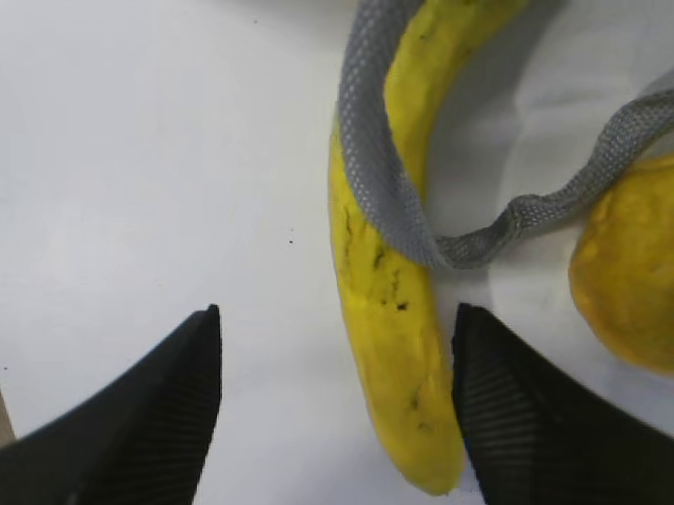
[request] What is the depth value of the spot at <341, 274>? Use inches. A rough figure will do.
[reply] Estimated at 6in.
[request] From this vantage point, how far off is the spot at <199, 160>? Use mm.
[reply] 203mm, roughly.
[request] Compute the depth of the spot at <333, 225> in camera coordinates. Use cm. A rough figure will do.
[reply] I'd say 17cm.
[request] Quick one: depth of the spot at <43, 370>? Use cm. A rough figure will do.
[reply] Estimated at 22cm.
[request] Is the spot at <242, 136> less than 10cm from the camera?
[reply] no
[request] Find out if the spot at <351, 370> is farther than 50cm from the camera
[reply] no
